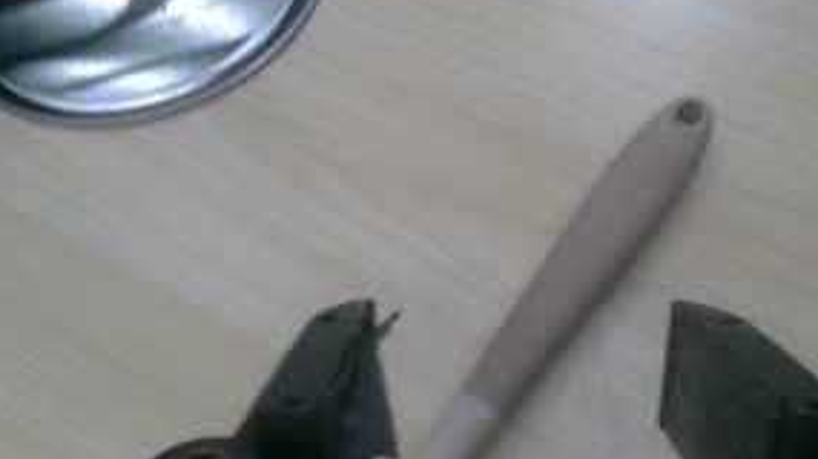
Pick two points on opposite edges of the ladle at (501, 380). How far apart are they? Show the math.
Physical size ≈ 1.7 cm
Edges: (476, 362), (525, 397)
Size in pixels = sqrt((525 - 476)^2 + (397 - 362)^2) = 60 px
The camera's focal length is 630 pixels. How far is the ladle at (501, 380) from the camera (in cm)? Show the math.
Distance = focal length * physical size / size in pixels = 630 * 1.7 / 60 = 17.9 cm
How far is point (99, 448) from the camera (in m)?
0.18
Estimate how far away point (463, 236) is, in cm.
20.5
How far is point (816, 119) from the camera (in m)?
0.22
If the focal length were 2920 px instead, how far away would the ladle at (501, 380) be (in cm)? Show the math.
Distance = focal length * physical size / size in pixels = 2920 * 1.7 / 60 = 82.7 cm
